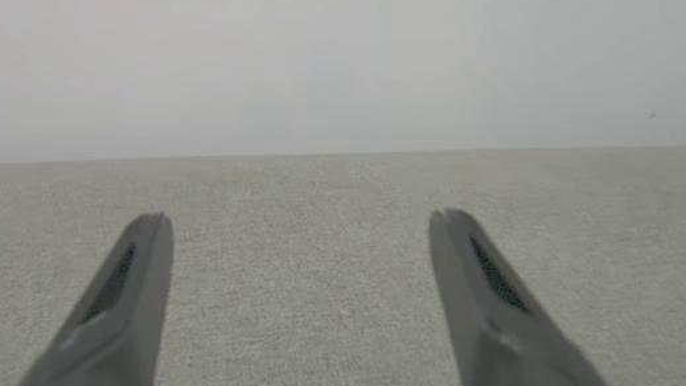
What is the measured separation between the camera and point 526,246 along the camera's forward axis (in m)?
0.369

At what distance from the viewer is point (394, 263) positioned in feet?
1.136

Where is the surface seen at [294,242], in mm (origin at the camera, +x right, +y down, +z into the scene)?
(-28, 27, 356)

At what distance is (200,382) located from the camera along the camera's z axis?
0.269 meters

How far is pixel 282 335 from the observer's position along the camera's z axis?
29.6 centimetres

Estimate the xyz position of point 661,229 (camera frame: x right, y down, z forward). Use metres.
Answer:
(0.190, 0.021, 0.399)

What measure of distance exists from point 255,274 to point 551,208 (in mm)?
194

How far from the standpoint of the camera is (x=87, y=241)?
1.123 ft

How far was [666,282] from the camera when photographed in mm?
352

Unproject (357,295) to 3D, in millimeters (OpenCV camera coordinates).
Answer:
(6, 49, 322)

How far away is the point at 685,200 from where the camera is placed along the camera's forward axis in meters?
0.436

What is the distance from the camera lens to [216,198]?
1.276 ft

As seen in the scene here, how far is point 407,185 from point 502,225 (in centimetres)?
6.7

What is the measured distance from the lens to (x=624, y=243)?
1.253ft
